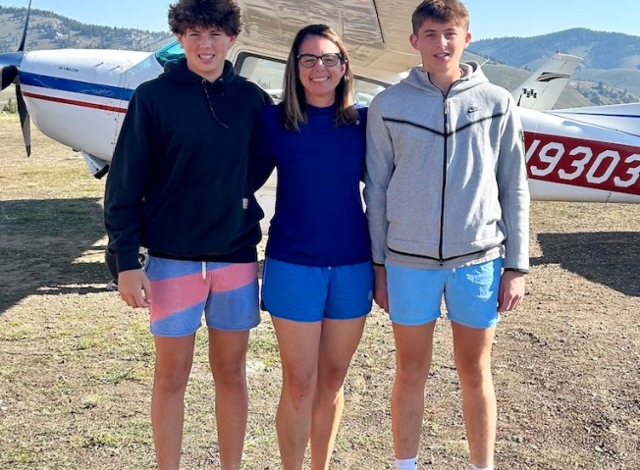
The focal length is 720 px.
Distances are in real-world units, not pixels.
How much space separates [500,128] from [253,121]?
0.80 metres

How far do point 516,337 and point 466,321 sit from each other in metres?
2.41

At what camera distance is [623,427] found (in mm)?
3261

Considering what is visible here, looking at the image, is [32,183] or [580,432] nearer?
[580,432]

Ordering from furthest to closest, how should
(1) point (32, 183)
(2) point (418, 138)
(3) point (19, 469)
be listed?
(1) point (32, 183) > (3) point (19, 469) > (2) point (418, 138)

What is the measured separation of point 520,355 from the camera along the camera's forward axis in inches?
168

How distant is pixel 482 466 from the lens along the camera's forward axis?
2471mm

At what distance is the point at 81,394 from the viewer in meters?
3.72

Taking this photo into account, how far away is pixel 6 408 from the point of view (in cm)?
355

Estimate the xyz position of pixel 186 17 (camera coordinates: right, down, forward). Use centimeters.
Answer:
(-41, -68, 224)

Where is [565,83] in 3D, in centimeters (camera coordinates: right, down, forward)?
(608, -374, 1734)

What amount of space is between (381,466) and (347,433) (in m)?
0.34

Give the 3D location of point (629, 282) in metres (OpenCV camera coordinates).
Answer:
(2.58, 0.39, 5.88)

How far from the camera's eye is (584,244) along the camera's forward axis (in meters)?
7.36

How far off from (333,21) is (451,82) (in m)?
2.71

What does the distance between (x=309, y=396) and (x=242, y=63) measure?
13.6 ft

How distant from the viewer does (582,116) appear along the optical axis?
6.92 meters

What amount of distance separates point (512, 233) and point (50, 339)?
3241 mm

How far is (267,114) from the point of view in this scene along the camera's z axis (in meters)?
2.33

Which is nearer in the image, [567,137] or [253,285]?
[253,285]

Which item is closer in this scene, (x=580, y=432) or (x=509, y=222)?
(x=509, y=222)

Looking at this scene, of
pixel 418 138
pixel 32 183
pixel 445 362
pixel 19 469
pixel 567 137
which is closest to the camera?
pixel 418 138

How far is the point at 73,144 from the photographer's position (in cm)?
690
